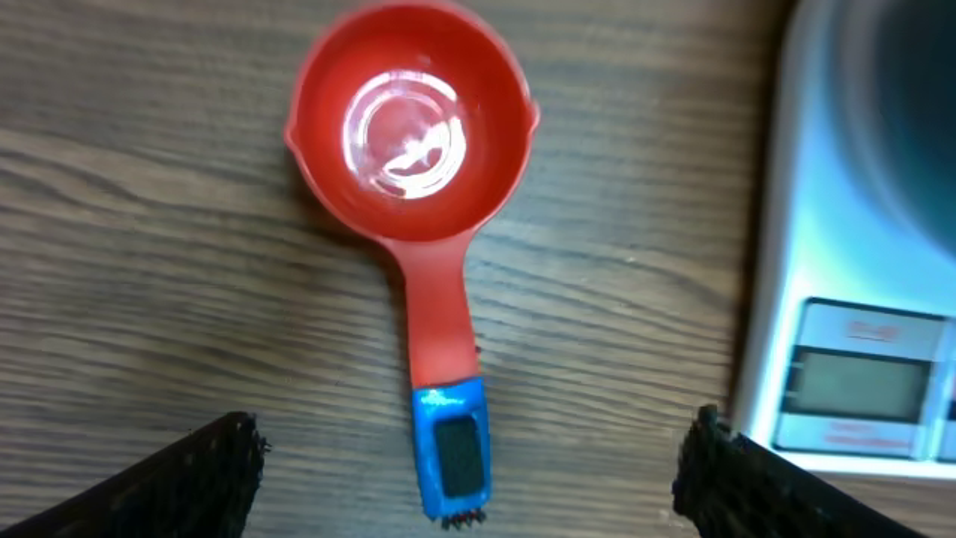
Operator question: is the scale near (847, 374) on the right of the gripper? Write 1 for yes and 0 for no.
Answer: 1
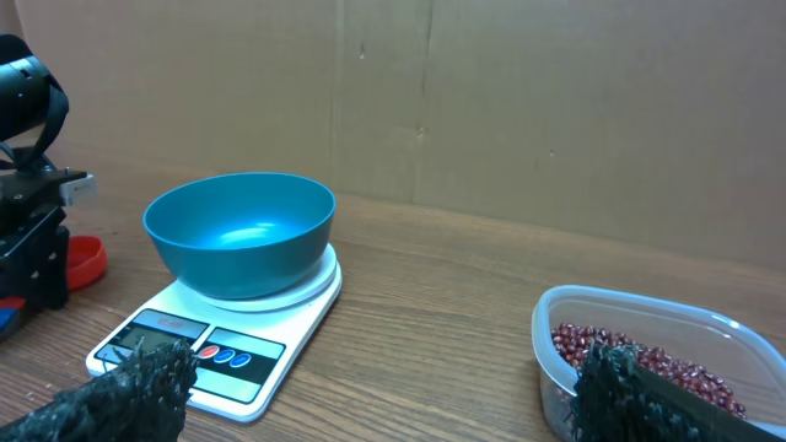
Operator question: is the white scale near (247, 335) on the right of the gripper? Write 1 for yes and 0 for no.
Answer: 0
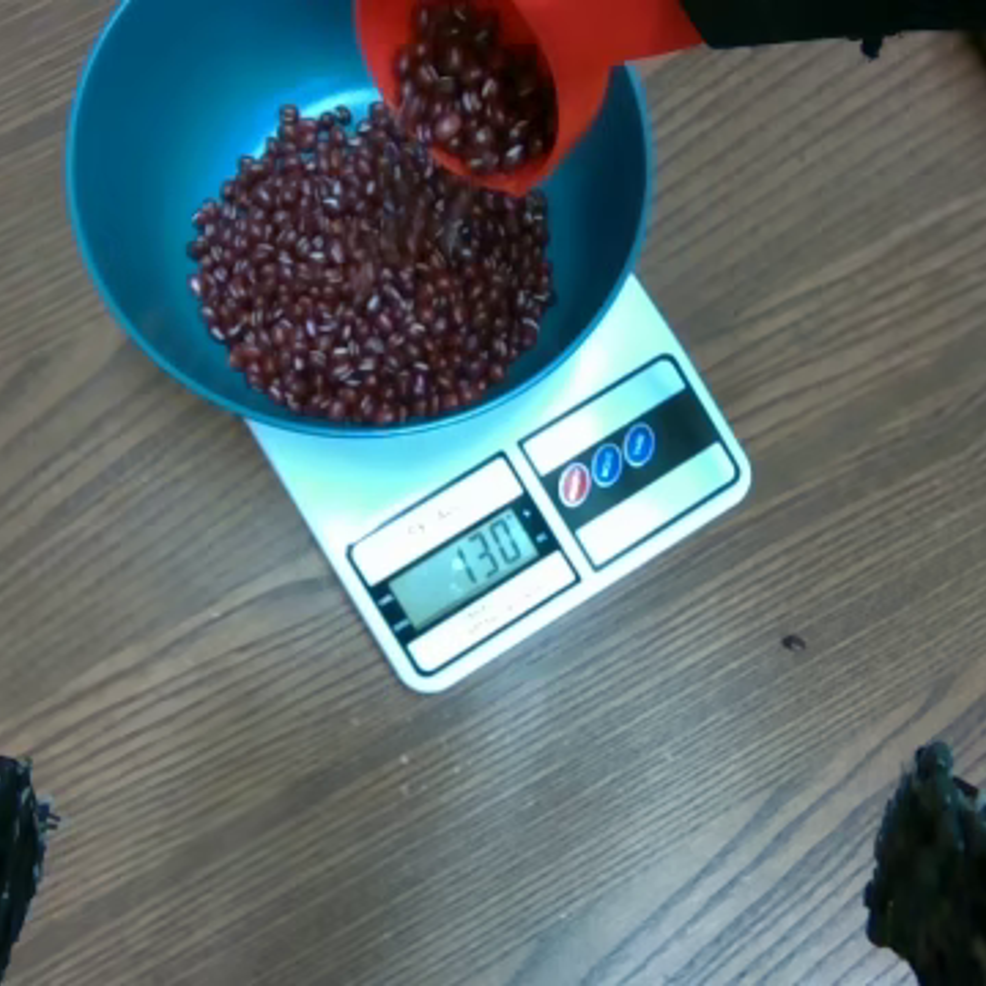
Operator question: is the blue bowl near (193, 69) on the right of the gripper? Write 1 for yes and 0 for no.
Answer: 0
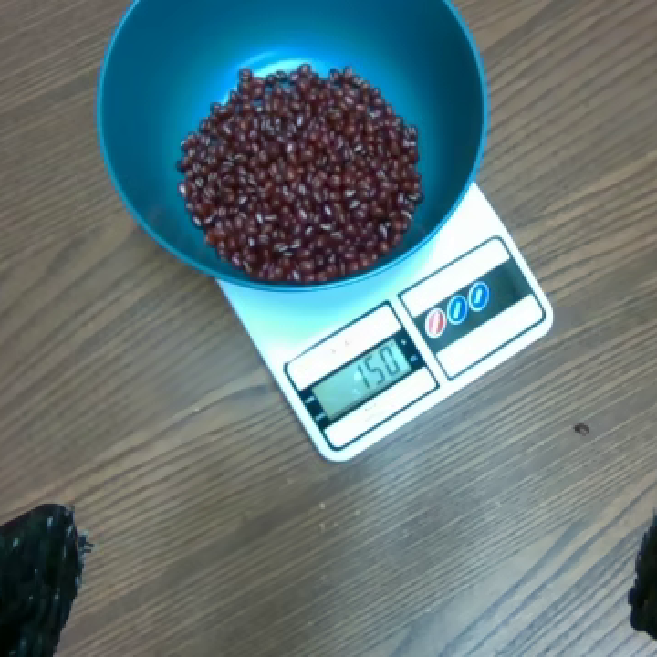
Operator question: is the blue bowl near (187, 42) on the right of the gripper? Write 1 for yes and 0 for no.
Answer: 0
